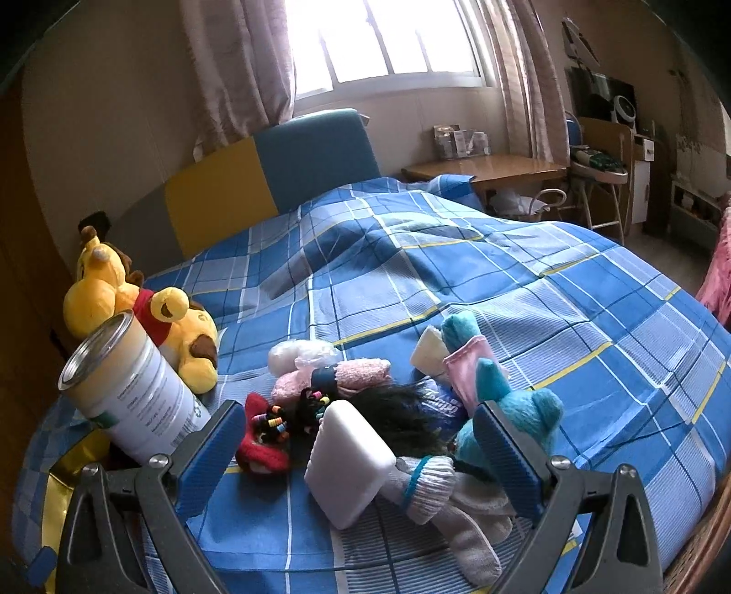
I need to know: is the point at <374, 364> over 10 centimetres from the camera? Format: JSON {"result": true}
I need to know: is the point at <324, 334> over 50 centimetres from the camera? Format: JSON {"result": false}
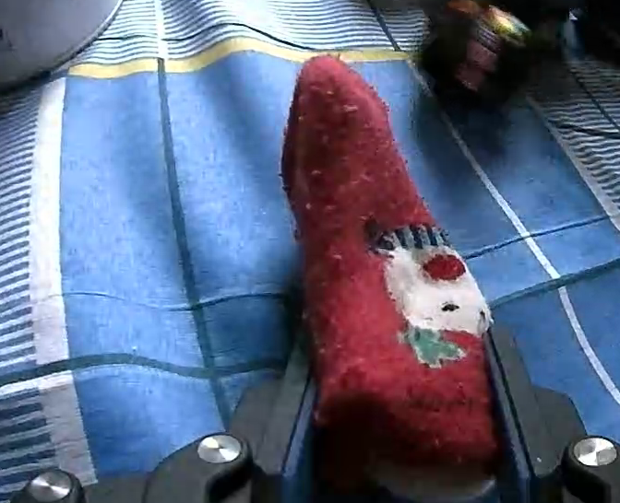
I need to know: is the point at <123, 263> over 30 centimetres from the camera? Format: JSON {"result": false}
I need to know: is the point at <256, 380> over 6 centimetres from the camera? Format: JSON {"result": true}
